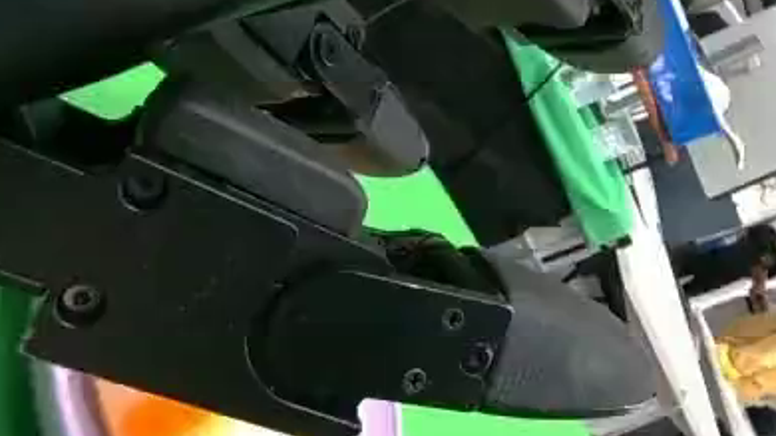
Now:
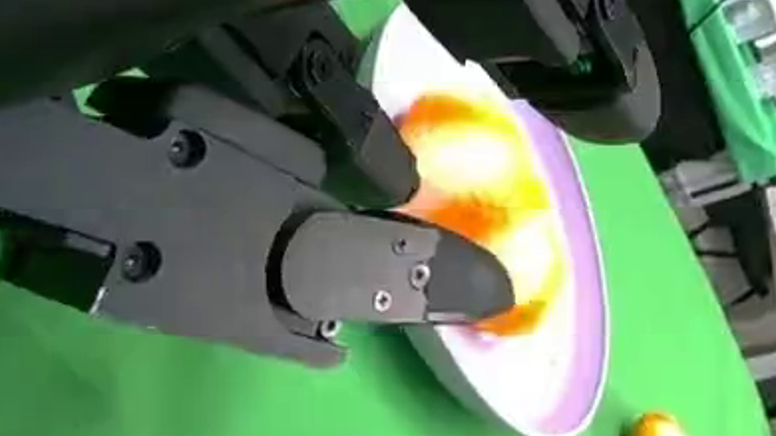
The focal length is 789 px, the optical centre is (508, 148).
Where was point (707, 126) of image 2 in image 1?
[553, 190]
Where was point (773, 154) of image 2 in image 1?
[618, 215]
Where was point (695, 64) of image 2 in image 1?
[535, 131]
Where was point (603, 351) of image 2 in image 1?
out of view
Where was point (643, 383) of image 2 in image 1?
out of view
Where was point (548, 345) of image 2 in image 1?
out of view
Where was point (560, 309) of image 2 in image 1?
out of view
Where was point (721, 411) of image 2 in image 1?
out of view
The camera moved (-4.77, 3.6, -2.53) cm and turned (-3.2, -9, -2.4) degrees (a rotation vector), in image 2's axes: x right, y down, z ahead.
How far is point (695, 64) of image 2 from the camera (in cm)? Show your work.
Match in image 1: (535, 131)
Lens distortion: small
With the camera's turn undone = (535, 131) rotated by (3.2, 9, 2.4) degrees = (663, 90)
Parallax in x = 663 - 695 = -32 px
Pixels from centre = 663 - 508 = 155 px
Depth = (focal length × move right - pixels from centre × move ahead) / parallax = (789 × (-4.77) - 155 × (-2.53)) / (-32) = (-3763.53 - (-392.15)) / (-32) = -3371.38 / (-32) = 105.4 cm
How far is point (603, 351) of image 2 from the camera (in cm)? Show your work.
Match in image 1: out of view, so can't triangulate
Depth by eye ≈ 38.0 cm
